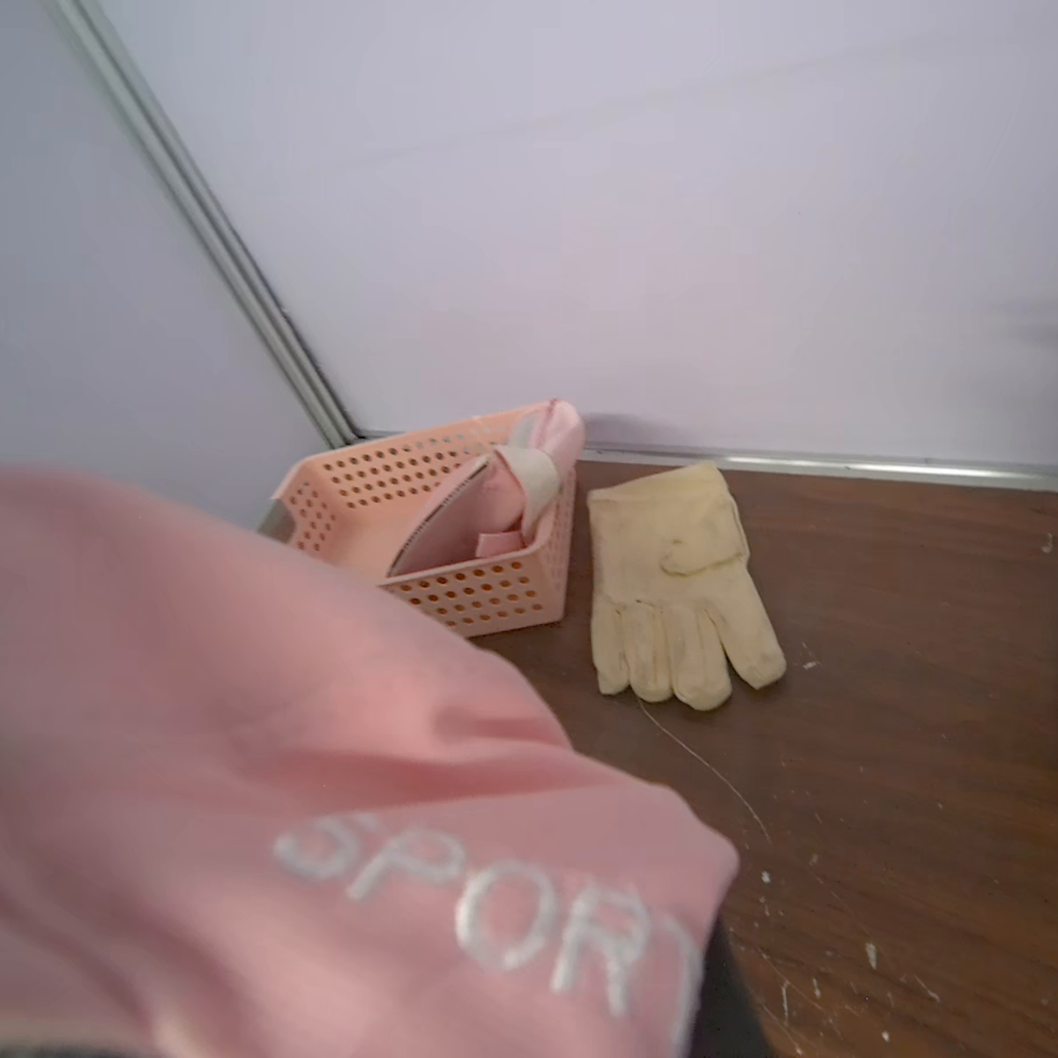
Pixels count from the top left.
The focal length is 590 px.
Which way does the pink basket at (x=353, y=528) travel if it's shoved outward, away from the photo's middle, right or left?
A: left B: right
A
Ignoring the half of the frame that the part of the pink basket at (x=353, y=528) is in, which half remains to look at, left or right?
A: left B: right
B
